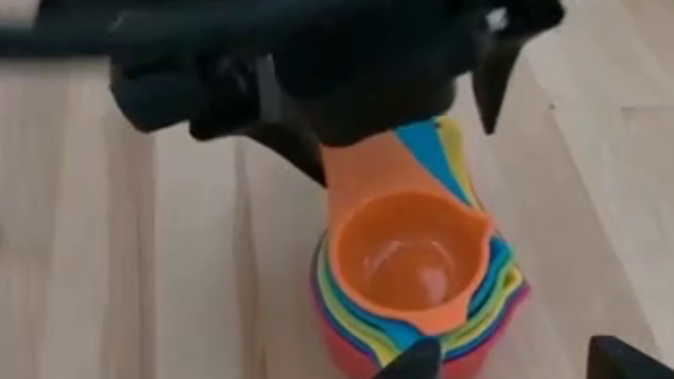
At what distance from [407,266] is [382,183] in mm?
36

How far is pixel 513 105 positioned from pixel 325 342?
0.644ft

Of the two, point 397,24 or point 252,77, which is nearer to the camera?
point 397,24

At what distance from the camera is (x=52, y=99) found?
0.40 m

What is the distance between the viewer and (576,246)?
1.071 ft

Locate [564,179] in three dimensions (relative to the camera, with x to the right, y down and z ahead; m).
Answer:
(0.132, -0.006, 0.355)

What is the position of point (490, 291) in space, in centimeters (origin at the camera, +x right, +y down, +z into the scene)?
(5.9, 3.9, 23.7)

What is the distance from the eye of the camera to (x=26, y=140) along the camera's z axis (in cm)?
37.7

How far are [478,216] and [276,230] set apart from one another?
12.1 cm

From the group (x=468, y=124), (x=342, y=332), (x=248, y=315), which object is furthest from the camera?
(x=468, y=124)

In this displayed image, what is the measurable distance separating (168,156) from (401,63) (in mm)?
223

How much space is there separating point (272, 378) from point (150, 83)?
5.33 inches

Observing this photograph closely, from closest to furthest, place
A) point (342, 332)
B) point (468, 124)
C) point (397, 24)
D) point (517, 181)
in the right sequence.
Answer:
1. point (397, 24)
2. point (342, 332)
3. point (517, 181)
4. point (468, 124)

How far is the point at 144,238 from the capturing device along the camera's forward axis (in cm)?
33.5

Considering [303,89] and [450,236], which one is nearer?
[303,89]

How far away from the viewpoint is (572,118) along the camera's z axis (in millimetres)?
386

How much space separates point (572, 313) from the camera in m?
0.30

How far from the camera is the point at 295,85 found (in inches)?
7.03

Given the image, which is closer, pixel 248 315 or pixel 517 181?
pixel 248 315

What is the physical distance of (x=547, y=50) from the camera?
0.43 metres

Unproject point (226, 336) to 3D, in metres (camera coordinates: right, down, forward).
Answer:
(-0.049, 0.068, 0.299)

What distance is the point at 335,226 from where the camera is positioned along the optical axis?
25.3cm

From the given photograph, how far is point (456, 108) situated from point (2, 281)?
25.5 centimetres
